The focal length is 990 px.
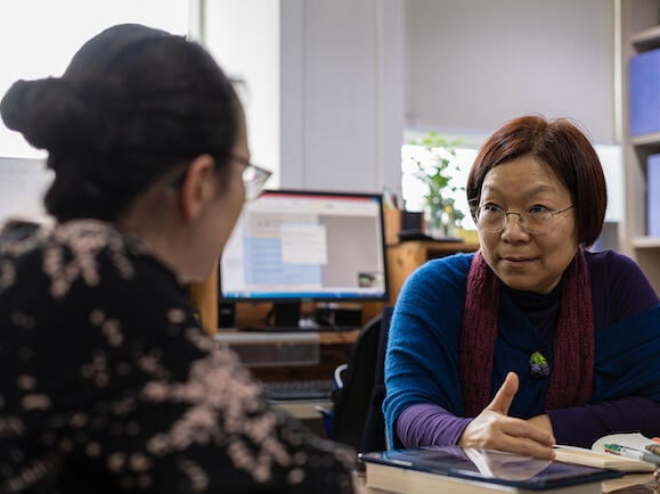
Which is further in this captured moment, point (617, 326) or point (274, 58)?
point (274, 58)

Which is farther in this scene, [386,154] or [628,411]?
[386,154]

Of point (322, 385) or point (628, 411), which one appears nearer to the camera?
point (628, 411)

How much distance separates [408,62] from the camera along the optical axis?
13.2ft

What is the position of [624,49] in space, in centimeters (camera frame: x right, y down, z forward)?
(117, -79, 396)

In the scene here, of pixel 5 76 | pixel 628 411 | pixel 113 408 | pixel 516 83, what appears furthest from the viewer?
pixel 516 83

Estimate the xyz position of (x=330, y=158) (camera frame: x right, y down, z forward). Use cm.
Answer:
(0, -33, 375)

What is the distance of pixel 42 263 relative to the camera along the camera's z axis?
0.68m

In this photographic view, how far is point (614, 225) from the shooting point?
14.1 ft

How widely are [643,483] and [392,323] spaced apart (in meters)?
0.59

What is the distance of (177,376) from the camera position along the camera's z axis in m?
0.67

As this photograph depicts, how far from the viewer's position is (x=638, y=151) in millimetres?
3999

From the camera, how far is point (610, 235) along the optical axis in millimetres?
4287

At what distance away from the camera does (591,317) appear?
5.79 feet

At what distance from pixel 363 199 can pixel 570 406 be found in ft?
5.72

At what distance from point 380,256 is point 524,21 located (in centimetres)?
151

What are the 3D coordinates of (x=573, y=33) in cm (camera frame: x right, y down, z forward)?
(107, -94, 438)

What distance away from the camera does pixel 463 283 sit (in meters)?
1.80

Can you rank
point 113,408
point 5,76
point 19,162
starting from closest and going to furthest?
point 113,408
point 19,162
point 5,76

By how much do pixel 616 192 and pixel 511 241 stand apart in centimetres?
288

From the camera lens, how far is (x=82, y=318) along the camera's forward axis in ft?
2.18

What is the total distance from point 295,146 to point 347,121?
9.8 inches

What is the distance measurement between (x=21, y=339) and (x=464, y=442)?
898mm
